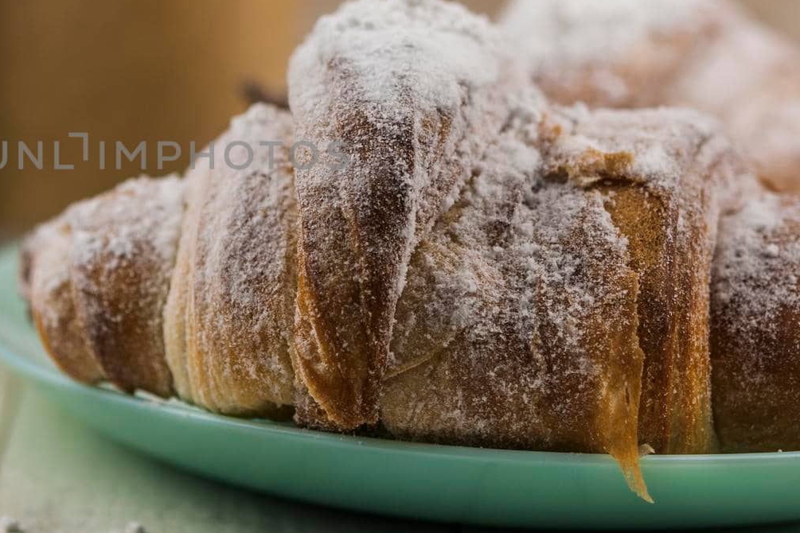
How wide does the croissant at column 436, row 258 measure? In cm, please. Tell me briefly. Close to 6.5 cm.
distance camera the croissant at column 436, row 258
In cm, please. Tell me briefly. Maybe 30.0 cm.
